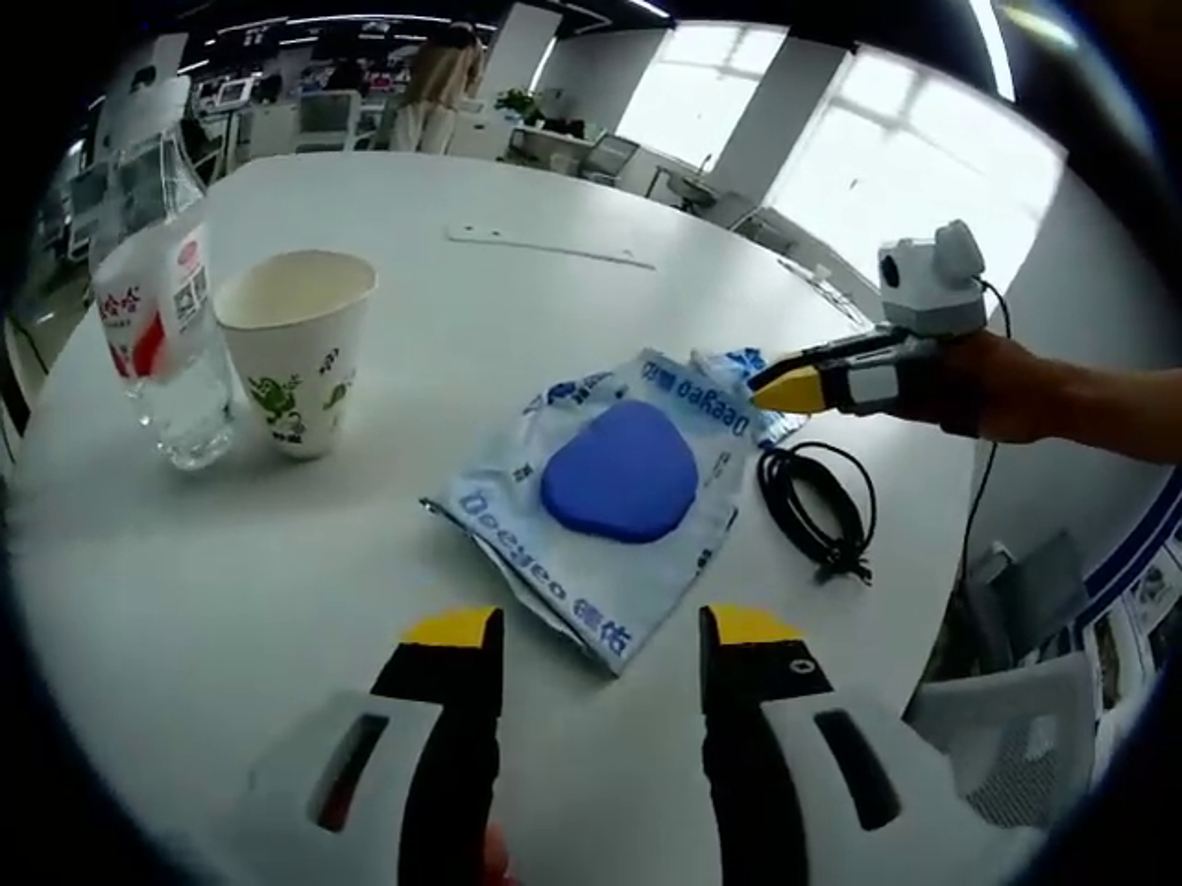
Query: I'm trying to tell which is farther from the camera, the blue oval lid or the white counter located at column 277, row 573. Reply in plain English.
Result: Farther: the blue oval lid
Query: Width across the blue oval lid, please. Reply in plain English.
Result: Best guess: 7.0 cm.
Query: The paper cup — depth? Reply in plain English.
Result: Its depth is about 10.3 cm.
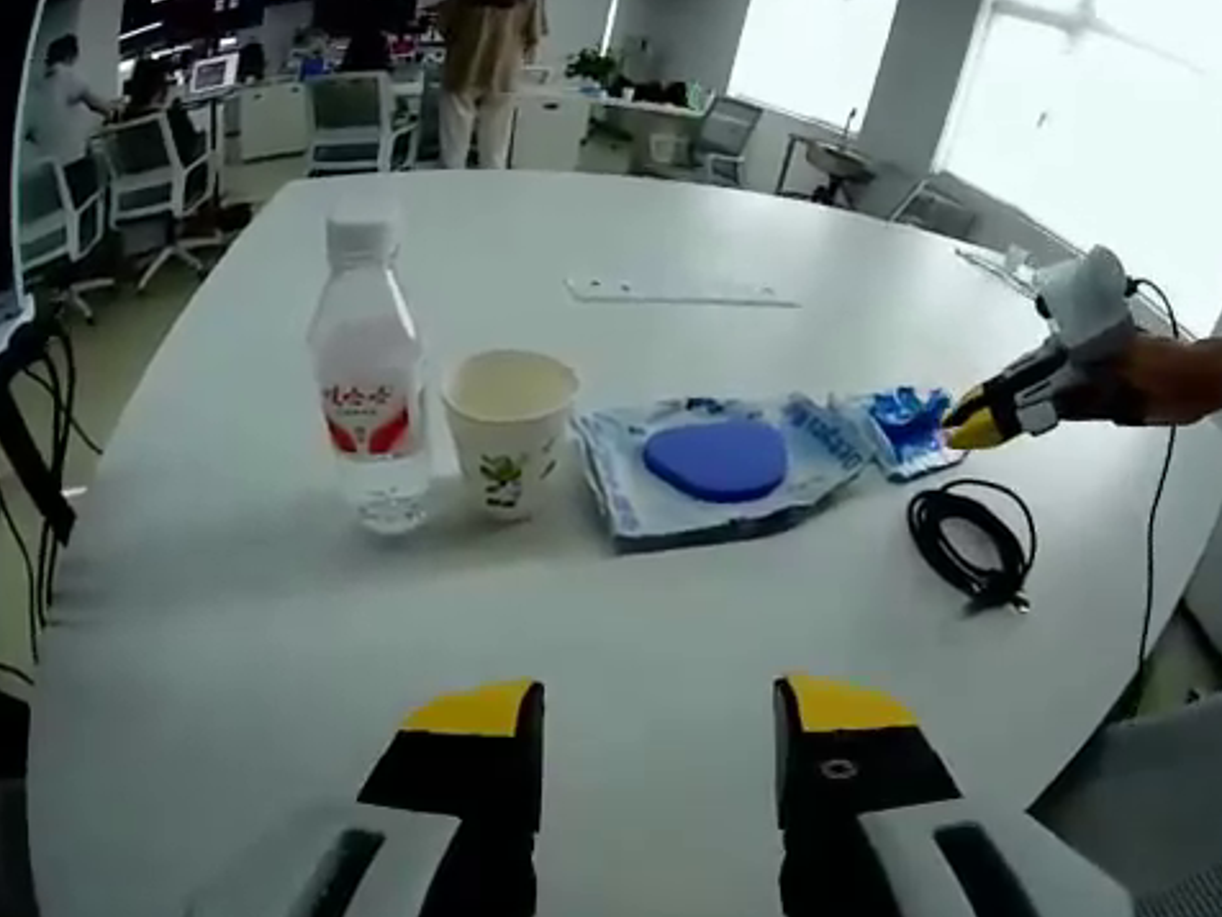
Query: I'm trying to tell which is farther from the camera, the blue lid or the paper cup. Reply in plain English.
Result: Farther: the blue lid
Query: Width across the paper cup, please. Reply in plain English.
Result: Best guess: 6.1 cm.
